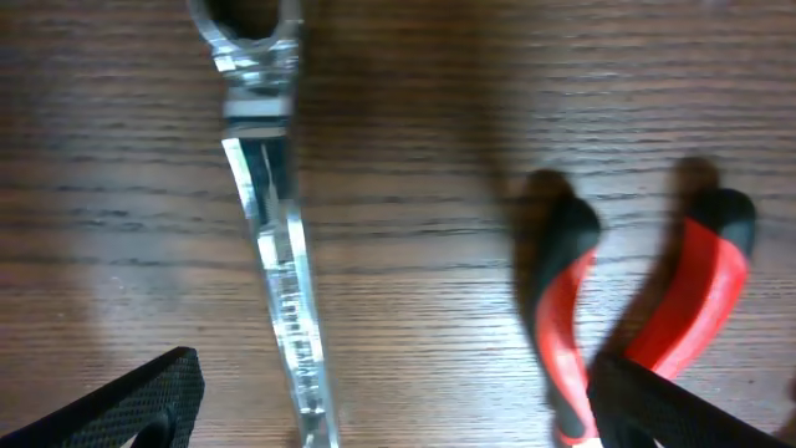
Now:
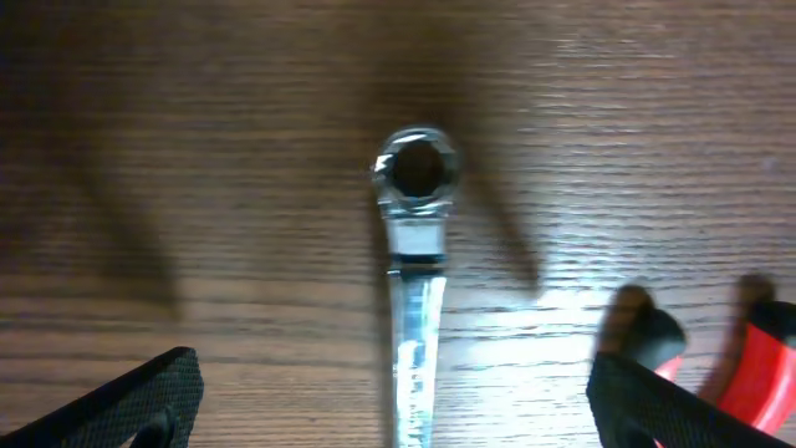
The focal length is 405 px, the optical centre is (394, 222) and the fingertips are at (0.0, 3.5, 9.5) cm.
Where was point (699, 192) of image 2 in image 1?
[622, 44]
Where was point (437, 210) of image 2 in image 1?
[278, 57]
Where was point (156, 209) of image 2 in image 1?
out of view
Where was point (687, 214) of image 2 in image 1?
[608, 75]
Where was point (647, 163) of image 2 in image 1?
[555, 4]
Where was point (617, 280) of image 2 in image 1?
[529, 163]
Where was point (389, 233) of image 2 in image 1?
[229, 90]
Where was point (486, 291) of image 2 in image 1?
[375, 176]
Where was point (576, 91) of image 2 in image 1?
out of view
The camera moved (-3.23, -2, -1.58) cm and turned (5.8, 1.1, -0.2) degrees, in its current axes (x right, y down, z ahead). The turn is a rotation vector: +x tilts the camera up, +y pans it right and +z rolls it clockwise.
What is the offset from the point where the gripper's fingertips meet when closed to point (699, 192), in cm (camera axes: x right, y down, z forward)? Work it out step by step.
Same point in image 1: (622, 44)
Lens distortion: small
Corrected for the turn = (622, 44) rotated by (-5.8, -1.1, 0.2) degrees = (604, 93)
Parallax in y = 93 - 192 = -99 px
Pixels from centre = 93 - 222 = -129 px
Depth = (focal length * move down - pixels from centre * move ahead) / parallax = (405 * (-2) - (-129) * (-1.58)) / (-99) = (-810 - 203.82) / (-99) = -1013.82 / (-99) = 10.2 cm
Right of the camera = (x - centre x) * depth / focal length = (699 - 394) * 10.2 / 405 = 7.7 cm
Down from the camera = (y - centre y) * depth / focal length = (192 - 222) * 10.2 / 405 = -0.8 cm
From the fingertips = (right, down, depth) - fingertips = (7.7, -0.8, 10.2) - (0.0, 3.5, 9.5) = (7.7, -4.3, 0.7) cm
Is that point where the fingertips would close? no
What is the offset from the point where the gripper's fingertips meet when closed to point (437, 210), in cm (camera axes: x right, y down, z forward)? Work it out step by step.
Same point in image 1: (278, 57)
Lens distortion: small
Corrected for the turn = (278, 57) rotated by (-5.8, -1.1, 0.2) degrees = (274, 102)
Parallax in x = 274 - 437 = -163 px
Pixels from centre = 274 - 394 = -120 px
Depth = (focal length * move right - pixels from centre * move ahead) / parallax = (405 * (-3.23) - (-120) * (-1.58)) / (-163) = (-1308.15 - 189.6) / (-163) = -1497.75 / (-163) = 9.2 cm
Right of the camera = (x - centre x) * depth / focal length = (437 - 394) * 9.2 / 405 = 1.0 cm
Down from the camera = (y - centre y) * depth / focal length = (210 - 222) * 9.2 / 405 = -0.3 cm
From the fingertips = (right, down, depth) - fingertips = (1.0, -0.3, 9.2) - (0.0, 3.5, 9.5) = (1.0, -3.8, -0.3) cm
Is that point where the fingertips would close? no
